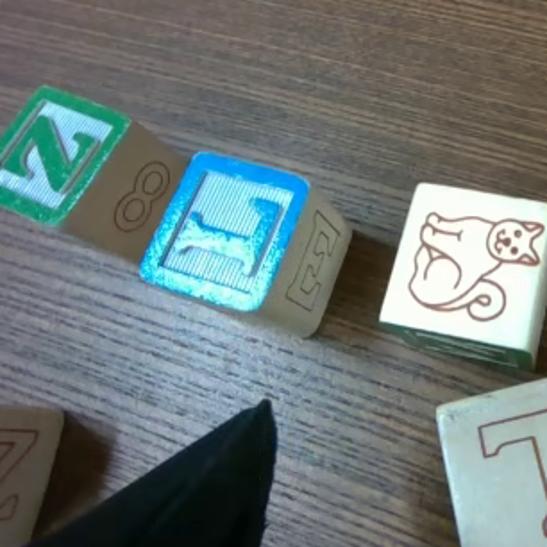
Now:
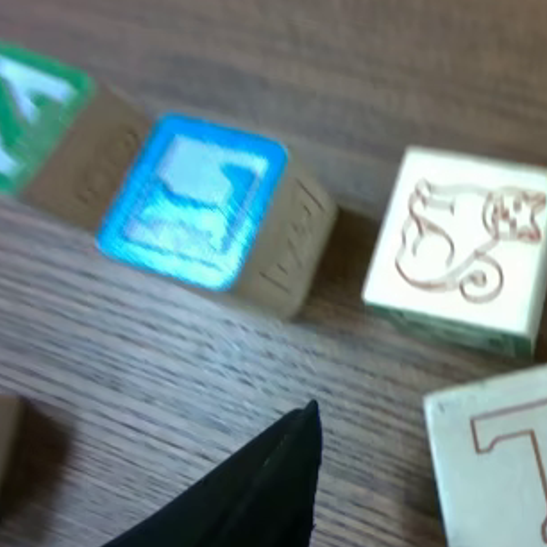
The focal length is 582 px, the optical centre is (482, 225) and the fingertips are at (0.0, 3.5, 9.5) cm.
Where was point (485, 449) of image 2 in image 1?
[491, 454]
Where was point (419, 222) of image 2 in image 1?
[429, 250]
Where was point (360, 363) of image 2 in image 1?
[375, 376]
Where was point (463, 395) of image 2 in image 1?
[472, 406]
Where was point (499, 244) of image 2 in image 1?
[502, 269]
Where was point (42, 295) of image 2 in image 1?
[81, 317]
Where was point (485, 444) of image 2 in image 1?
[491, 449]
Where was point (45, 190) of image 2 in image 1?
[86, 221]
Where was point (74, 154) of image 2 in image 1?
[112, 188]
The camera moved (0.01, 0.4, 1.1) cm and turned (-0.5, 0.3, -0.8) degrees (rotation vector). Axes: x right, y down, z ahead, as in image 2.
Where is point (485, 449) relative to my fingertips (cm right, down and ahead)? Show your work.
Same point in image 1: (491, 454)
Lens distortion: small
Corrected for the turn = (491, 454) rotated by (0.5, -0.3, 0.8) degrees = (485, 448)
Disparity in y = 448 - 449 = -1 px, too small to triangulate
Depth by eye: about 8.9 cm
Right of the camera = (x - centre x) * depth / focal length = (485 - 482) * 8.9 / 582 = 0.0 cm
Down from the camera = (y - centre y) * depth / focal length = (449 - 225) * 8.9 / 582 = 3.4 cm
Offset = (right, down, depth) - fingertips = (0.0, 3.4, 8.9) - (0.0, 3.5, 9.5) = (0.0, -0.1, -0.6) cm
Between the fingers? yes
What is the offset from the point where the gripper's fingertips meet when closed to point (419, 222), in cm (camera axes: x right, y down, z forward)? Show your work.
Same point in image 1: (429, 250)
Lens distortion: small
Corrected for the turn = (429, 250) rotated by (0.5, -0.3, 0.8) degrees = (426, 244)
Disparity in y = 244 - 222 = 22 px
Pixels from centre = 244 - 225 = 19 px
Depth = (focal length * move down - pixels from centre * move ahead) / disparity = (582 * 0.4 - 19 * 1.1) / 22 = (232.8 - 20.9) / 22 = 211.9 / 22 = 9.6 cm
Right of the camera = (x - centre x) * depth / focal length = (419 - 482) * 9.6 / 582 = -1.0 cm
Down from the camera = (y - centre y) * depth / focal length = (222 - 225) * 9.6 / 582 = 0.0 cm
Offset = (right, down, depth) - fingertips = (-1.0, 0.0, 9.6) - (0.0, 3.5, 9.5) = (-1.0, -3.5, 0.1) cm
Between the fingers? no
